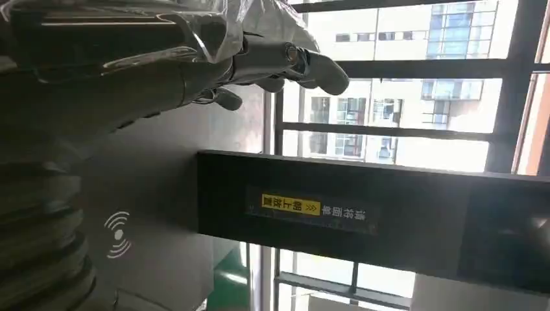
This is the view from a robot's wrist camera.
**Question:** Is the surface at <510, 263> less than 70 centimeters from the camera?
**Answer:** yes

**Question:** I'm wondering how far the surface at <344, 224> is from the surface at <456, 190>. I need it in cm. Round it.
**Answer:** 15

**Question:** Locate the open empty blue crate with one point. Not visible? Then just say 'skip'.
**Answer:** skip

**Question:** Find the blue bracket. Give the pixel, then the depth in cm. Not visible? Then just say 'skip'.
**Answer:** skip

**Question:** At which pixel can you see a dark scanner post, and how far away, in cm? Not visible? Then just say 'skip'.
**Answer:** <363, 214>, 39 centimeters

